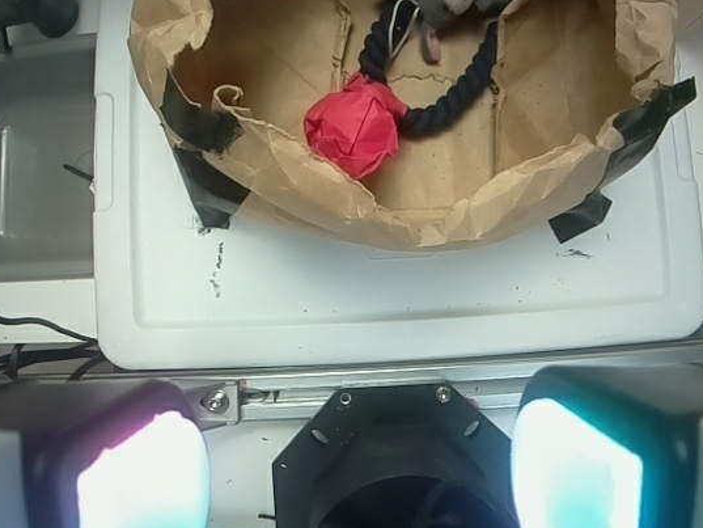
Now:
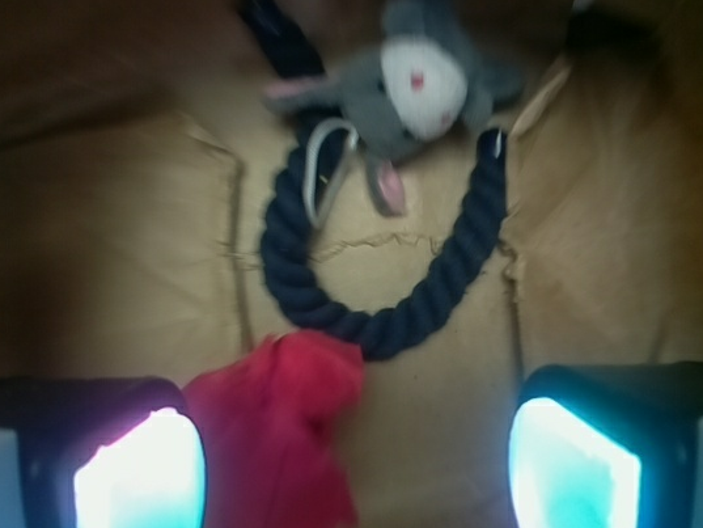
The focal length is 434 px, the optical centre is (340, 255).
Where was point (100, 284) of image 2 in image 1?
[265, 75]
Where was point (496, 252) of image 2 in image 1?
[489, 89]
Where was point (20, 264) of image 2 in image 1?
[222, 58]
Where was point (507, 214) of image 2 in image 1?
[496, 63]
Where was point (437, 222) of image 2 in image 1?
[457, 71]
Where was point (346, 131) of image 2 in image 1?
[413, 5]
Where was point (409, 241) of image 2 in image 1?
[439, 79]
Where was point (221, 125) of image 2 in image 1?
[345, 1]
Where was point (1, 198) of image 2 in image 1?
[217, 23]
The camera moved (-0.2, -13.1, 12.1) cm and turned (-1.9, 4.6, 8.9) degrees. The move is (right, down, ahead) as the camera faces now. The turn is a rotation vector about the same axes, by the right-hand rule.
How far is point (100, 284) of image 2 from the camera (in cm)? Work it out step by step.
Same point in image 1: (265, 75)
Lens distortion: small
Corrected for the turn = (265, 75) rotated by (1.9, -4.6, -8.9) degrees = (198, 71)
Disparity in y = 71 − 284 = -213 px
Pixels from centre = 71 − 255 = -184 px
Depth = (focal length × move down − pixels from centre × move ahead) / disparity = (434 × (-13.1) − (-184) × 12.1) / (-213) = (-5685.4 − (-2226.4)) / (-213) = -3459 / (-213) = 16.2 cm
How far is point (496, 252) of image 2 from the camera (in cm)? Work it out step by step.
Same point in image 1: (489, 89)
Lens distortion: small
Corrected for the turn = (489, 89) rotated by (1.9, -4.6, -8.9) degrees = (425, 58)
Disparity in y = 58 − 252 = -194 px
Pixels from centre = 58 − 255 = -197 px
Depth = (focal length × move down − pixels from centre × move ahead) / disparity = (434 × (-13.1) − (-197) × 12.1) / (-194) = (-5685.4 − (-2383.7)) / (-194) = -3301.7 / (-194) = 17.0 cm
